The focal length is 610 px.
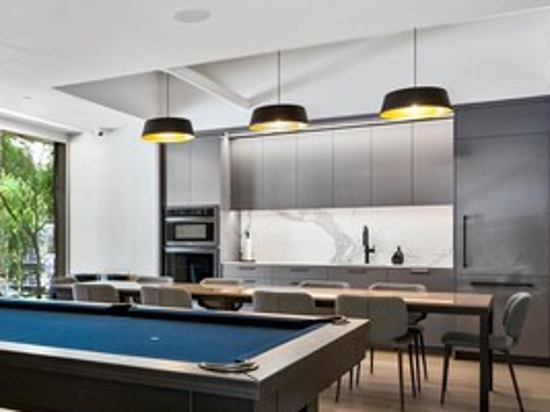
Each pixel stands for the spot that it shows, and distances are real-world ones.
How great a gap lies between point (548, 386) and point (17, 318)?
4703 mm

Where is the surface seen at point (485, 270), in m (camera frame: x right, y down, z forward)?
(2.06, 0.69, 6.95)

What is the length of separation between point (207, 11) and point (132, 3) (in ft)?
1.74

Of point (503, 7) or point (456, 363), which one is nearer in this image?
point (503, 7)

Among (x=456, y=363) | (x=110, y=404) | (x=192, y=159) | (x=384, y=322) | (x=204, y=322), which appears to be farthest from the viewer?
(x=192, y=159)

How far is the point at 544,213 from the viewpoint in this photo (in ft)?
22.3

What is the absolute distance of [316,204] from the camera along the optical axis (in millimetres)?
7863

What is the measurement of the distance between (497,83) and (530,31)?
1.78ft

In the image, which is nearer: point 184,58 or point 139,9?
point 139,9

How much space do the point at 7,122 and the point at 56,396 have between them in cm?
628

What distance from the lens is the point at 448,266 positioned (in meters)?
7.46

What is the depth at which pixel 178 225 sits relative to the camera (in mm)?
8147

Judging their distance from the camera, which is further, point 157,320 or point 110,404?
point 157,320

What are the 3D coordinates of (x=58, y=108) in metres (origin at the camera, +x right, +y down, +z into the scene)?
(-2.59, -1.18, 7.04)

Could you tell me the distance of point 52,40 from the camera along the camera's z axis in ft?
15.0

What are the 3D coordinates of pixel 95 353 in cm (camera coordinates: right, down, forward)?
(-61, 50, 198)

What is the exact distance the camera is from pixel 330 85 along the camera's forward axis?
7.58 meters

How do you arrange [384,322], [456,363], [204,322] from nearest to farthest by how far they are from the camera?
[204,322]
[384,322]
[456,363]

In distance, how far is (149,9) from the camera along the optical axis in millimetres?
4155

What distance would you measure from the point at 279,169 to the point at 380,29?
3347 mm

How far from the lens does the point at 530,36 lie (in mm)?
6769

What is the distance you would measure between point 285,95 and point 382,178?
1.51 m

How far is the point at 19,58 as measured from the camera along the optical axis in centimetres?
499
